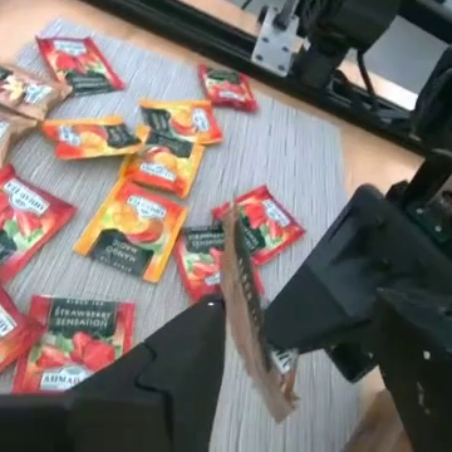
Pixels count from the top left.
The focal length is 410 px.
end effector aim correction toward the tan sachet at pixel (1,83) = left 24 cm and up 6 cm
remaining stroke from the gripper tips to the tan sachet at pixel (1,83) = 28 cm
